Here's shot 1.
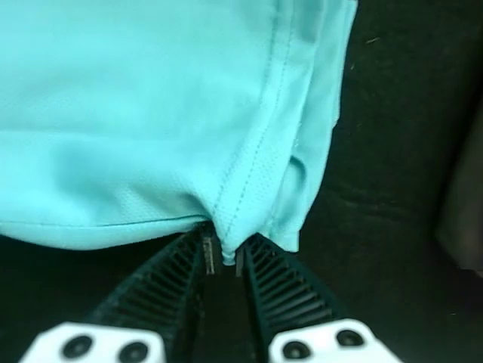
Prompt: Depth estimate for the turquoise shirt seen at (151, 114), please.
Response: 6.0 inches

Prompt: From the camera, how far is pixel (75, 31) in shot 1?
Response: 5.8 inches

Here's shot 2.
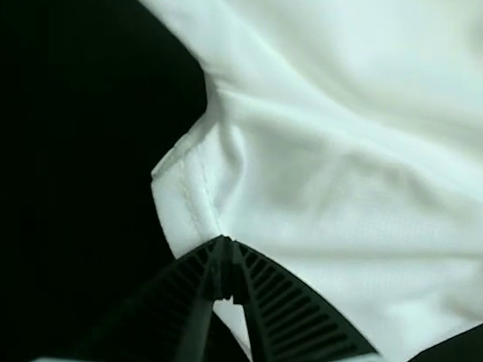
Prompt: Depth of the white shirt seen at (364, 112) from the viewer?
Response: 5.5 inches

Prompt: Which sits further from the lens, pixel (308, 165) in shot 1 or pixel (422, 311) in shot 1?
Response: pixel (422, 311) in shot 1

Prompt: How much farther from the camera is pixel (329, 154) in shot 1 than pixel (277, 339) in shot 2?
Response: 3.4 inches

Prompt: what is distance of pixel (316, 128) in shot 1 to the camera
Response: 6.0 inches

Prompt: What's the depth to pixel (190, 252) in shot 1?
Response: 4.6 inches

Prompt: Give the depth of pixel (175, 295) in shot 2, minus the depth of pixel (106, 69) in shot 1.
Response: -1.9 inches

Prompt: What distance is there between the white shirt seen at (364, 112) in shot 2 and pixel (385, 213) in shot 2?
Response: 1.4 inches

